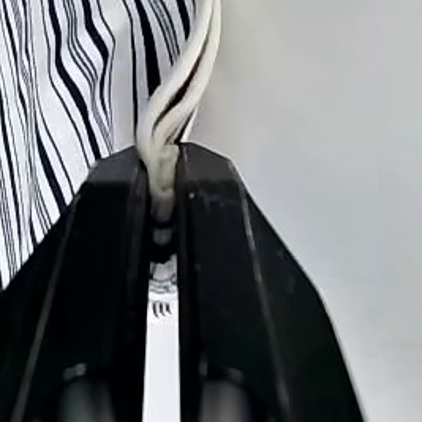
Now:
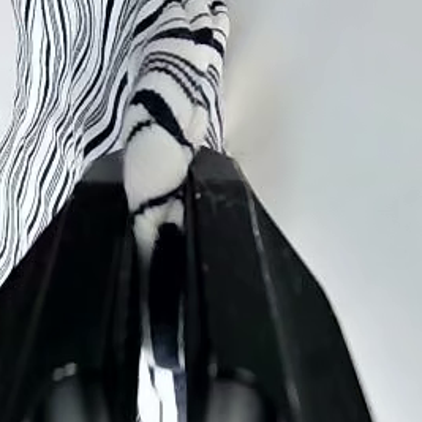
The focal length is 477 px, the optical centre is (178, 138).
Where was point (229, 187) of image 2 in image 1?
on the gripper
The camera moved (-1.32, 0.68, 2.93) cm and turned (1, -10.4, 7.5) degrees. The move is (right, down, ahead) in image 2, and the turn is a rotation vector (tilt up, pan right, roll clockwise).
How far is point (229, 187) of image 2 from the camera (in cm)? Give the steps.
In image 1: it moves with the camera, so can't triangulate
Estimated depth ≈ 7.3 cm
